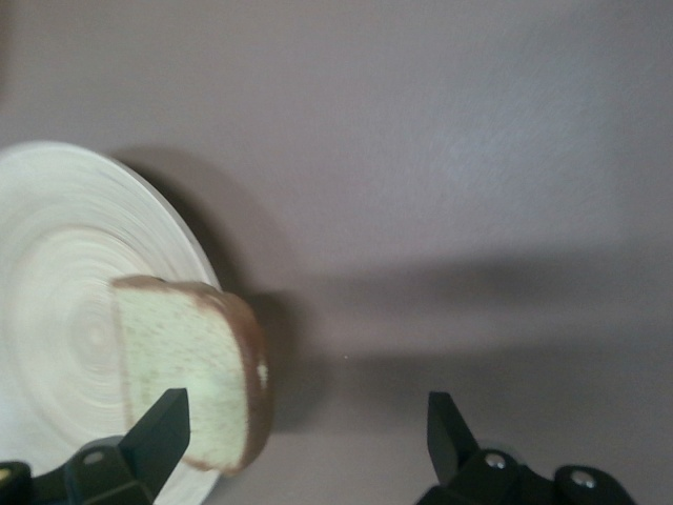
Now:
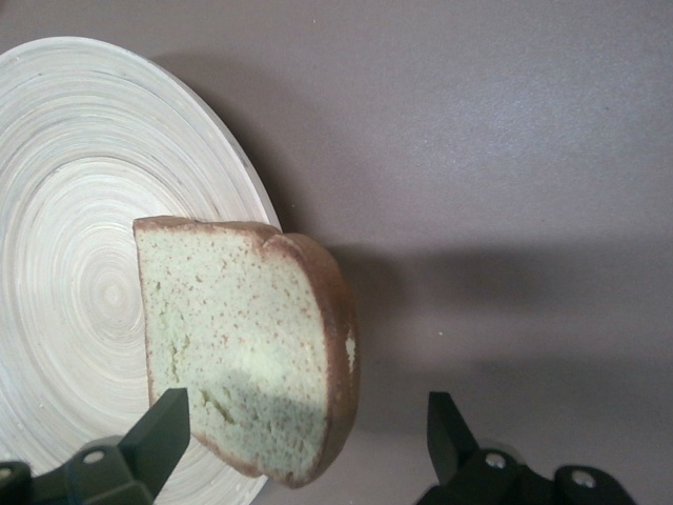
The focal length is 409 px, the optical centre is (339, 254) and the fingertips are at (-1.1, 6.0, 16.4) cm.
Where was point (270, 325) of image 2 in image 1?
[208, 358]
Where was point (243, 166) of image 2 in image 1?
[189, 242]
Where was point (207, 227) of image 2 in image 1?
[163, 288]
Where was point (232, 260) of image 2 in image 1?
[182, 312]
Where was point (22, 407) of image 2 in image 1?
[15, 433]
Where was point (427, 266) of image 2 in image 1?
[332, 305]
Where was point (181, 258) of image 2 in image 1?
[146, 310]
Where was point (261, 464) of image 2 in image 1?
[208, 460]
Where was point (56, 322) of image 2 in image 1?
[47, 360]
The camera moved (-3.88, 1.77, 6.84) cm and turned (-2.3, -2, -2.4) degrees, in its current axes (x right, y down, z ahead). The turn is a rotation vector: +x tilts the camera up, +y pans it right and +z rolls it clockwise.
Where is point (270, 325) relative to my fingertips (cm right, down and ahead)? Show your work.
Same point in image 1: (208, 358)
Lens distortion: small
With the camera's turn undone = (208, 358) rotated by (2.3, 2, 2.4) degrees = (221, 335)
Disparity in x = 221 - 270 = -49 px
Pixels from centre = 221 - 339 = -118 px
Depth = (focal length * move right - pixels from centre * move ahead) / disparity = (409 * (-3.88) - (-118) * 6.84) / (-49) = (-1586.92 - (-807.12)) / (-49) = -779.8 / (-49) = 15.9 cm
Right of the camera = (x - centre x) * depth / focal length = (270 - 339) * 15.9 / 409 = -2.7 cm
Down from the camera = (y - centre y) * depth / focal length = (325 - 254) * 15.9 / 409 = 2.8 cm
From the fingertips = (right, down, depth) - fingertips = (-2.7, 2.8, 15.9) - (-1.1, 6.0, 16.4) = (-1.6, -3.2, -0.5) cm
Would the fingertips close on that exact spot? no
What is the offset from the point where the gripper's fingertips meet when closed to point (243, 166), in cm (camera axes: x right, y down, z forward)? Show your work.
Same point in image 1: (189, 242)
Lens distortion: small
With the camera's turn undone = (189, 242) rotated by (2.3, 2, 2.4) degrees = (206, 220)
Disparity in y = 220 - 166 = 54 px
Pixels from centre = 220 - 254 = -34 px
Depth = (focal length * move down - pixels from centre * move ahead) / disparity = (409 * 1.77 - (-34) * 6.84) / 54 = (723.93 - (-232.56)) / 54 = 956.49 / 54 = 17.7 cm
Right of the camera = (x - centre x) * depth / focal length = (243 - 339) * 17.7 / 409 = -4.2 cm
Down from the camera = (y - centre y) * depth / focal length = (166 - 254) * 17.7 / 409 = -3.8 cm
From the fingertips = (right, down, depth) - fingertips = (-4.2, -3.8, 17.7) - (-1.1, 6.0, 16.4) = (-3.1, -9.8, 1.3) cm
Would the fingertips close on that exact spot? no
